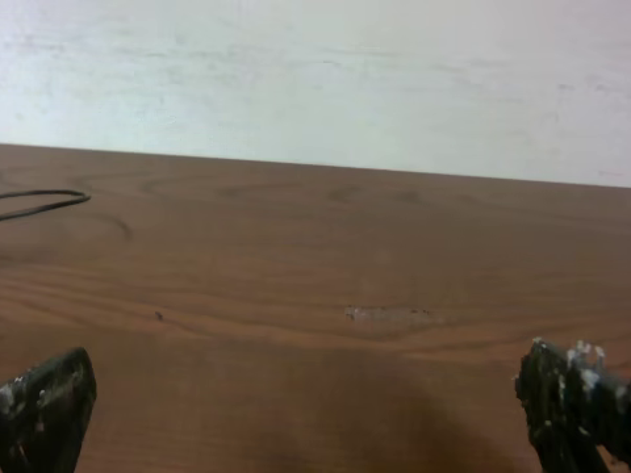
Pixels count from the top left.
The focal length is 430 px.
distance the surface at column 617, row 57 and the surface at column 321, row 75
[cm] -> Approximately 34.8 cm.
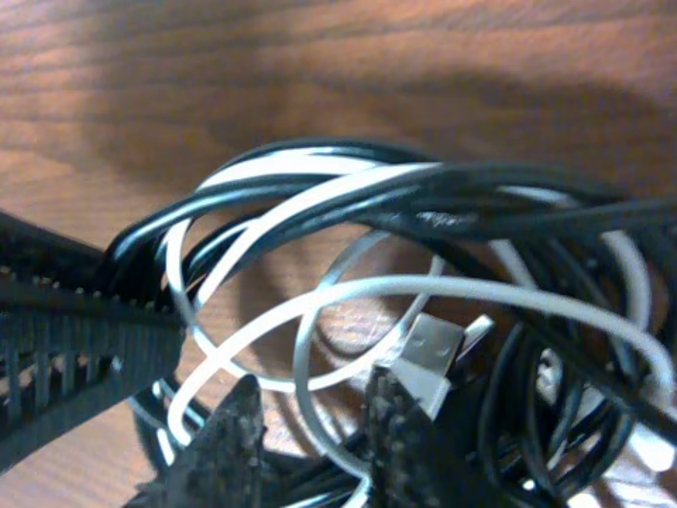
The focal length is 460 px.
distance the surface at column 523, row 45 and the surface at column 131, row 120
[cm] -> Approximately 14.7 cm.
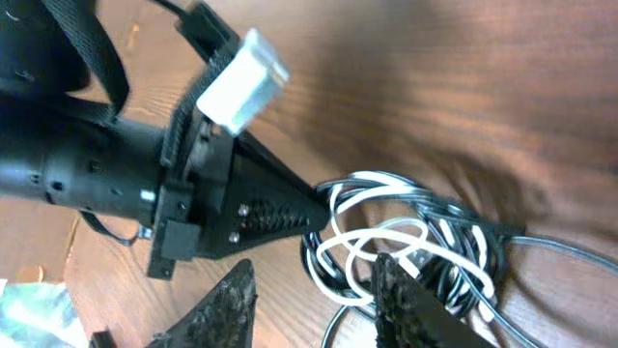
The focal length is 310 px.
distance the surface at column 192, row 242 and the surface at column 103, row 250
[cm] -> Approximately 60.0 cm.
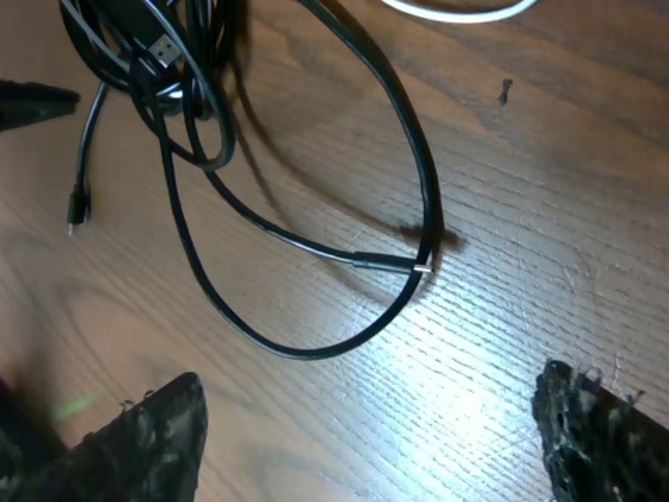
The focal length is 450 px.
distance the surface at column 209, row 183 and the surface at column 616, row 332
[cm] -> Approximately 20.1 cm.
